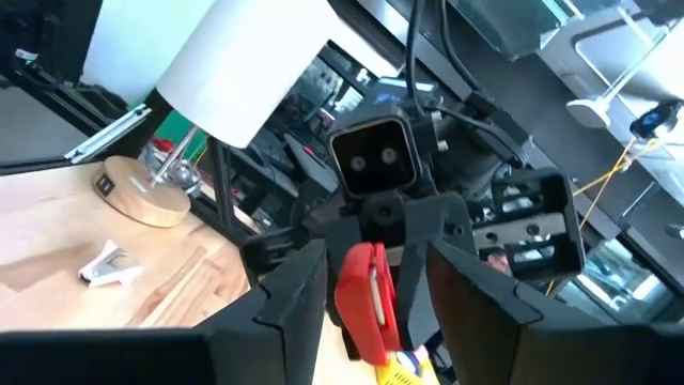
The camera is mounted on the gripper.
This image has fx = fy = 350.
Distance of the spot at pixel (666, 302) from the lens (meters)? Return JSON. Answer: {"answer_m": 4.216}
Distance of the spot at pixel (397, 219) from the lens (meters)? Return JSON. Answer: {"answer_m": 0.197}
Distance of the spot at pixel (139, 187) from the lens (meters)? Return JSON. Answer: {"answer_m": 0.514}
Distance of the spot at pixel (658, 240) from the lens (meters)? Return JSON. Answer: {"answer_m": 3.864}
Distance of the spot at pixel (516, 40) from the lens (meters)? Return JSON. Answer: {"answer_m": 2.994}
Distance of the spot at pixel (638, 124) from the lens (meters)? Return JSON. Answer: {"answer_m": 3.286}
